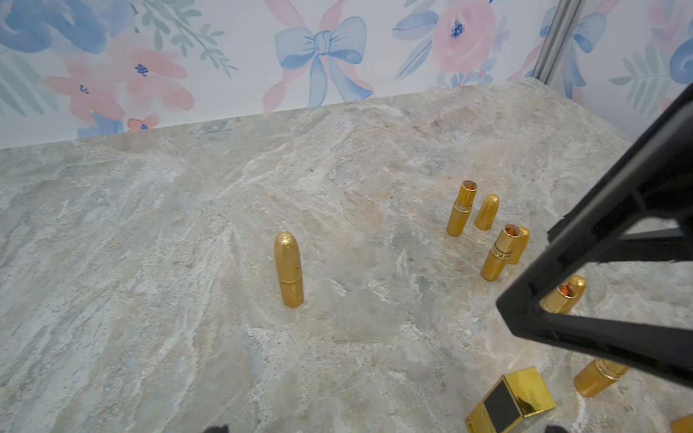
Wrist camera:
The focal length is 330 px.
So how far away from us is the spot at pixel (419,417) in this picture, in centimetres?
22.4 centimetres
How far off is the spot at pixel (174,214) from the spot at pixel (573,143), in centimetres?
57.4 centimetres
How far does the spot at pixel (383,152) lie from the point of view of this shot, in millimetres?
469 millimetres
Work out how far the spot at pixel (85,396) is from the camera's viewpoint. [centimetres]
23.9 centimetres
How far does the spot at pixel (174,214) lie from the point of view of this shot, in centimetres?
37.0 centimetres
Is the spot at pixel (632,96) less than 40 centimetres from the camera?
No
